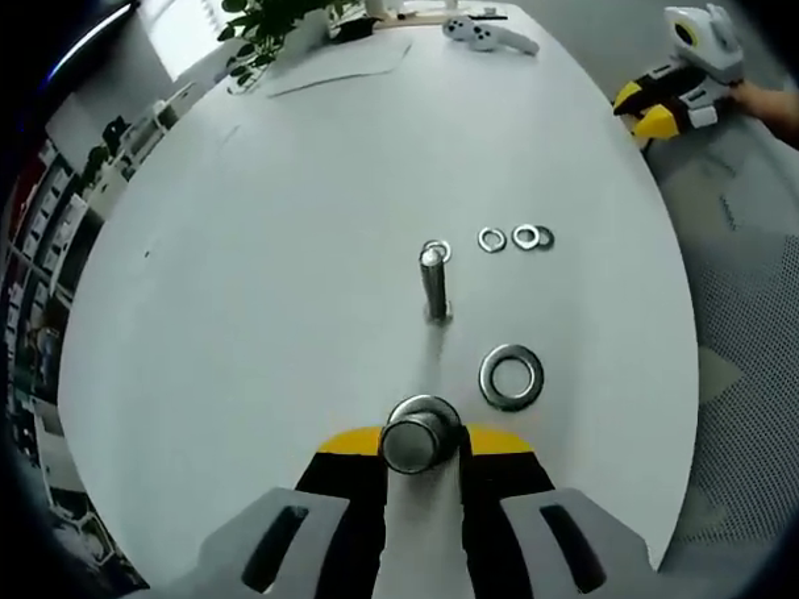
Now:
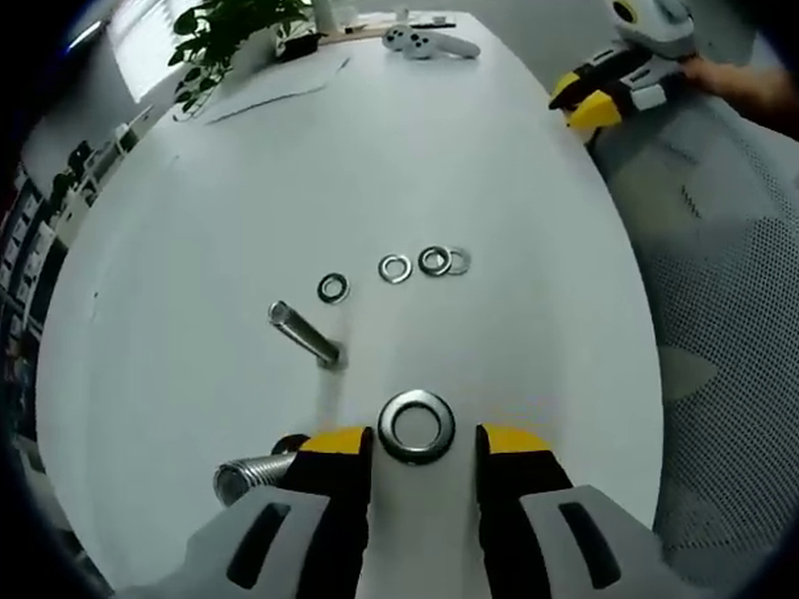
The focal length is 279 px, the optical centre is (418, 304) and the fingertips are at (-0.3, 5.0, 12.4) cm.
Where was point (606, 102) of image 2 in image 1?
[667, 117]
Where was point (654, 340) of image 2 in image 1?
[695, 340]
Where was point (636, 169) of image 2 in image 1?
[684, 177]
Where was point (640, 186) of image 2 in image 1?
[687, 193]
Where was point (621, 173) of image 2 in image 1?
[672, 179]
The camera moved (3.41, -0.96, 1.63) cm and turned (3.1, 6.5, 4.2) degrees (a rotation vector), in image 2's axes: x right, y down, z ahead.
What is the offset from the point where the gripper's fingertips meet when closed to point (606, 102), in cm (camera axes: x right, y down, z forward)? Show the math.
In image 1: (667, 117)
Lens distortion: too large to triangulate
Depth ≈ 13.6 cm
Right of the camera ≈ 14.7 cm
Down from the camera ≈ -15.9 cm
From the fingertips = (right, down, depth) − fingertips = (14.7, -15.9, 13.6) − (-0.3, 5.0, 12.4) = (15.0, -20.9, 1.2) cm
Would closing now pinch that exact spot? no
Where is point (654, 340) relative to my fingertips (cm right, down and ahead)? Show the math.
In image 1: (695, 340)
Lens distortion: too large to triangulate
Depth ≈ 13.3 cm
Right of the camera ≈ 15.5 cm
Down from the camera ≈ 2.4 cm
From the fingertips = (right, down, depth) − fingertips = (15.5, 2.4, 13.3) − (-0.3, 5.0, 12.4) = (15.8, -2.6, 0.9) cm
Would closing now pinch that exact spot? no
